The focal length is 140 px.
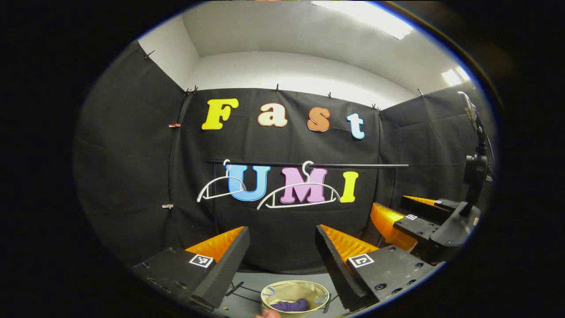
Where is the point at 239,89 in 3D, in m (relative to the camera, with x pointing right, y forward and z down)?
(-0.381, 1.065, -0.731)

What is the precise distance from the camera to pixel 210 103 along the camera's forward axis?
3.341 ft

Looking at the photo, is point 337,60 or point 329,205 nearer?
point 329,205

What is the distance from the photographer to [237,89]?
1.06 metres

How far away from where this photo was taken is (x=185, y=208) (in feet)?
2.96

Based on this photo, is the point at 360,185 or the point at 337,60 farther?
the point at 337,60

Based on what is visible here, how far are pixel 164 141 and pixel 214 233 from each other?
3.088 ft

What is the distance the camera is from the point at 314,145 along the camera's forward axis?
108.8 cm

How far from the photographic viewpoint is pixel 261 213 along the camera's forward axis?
982 mm

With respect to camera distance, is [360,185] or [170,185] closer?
[170,185]

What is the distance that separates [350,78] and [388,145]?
1.27 meters

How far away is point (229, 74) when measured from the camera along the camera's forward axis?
57.24 inches

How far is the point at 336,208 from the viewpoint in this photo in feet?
3.40

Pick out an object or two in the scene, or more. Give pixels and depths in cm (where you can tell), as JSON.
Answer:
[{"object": "black rail", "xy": [353, 166], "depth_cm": 49.2}, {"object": "rack", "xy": [234, 289]}, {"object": "round beige laundry hamper", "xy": [295, 290]}]

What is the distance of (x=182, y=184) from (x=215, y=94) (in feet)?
3.05

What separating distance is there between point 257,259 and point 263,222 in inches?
17.96

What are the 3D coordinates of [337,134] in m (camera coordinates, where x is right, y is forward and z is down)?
(0.465, 1.112, -0.258)

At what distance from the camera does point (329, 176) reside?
3.439ft
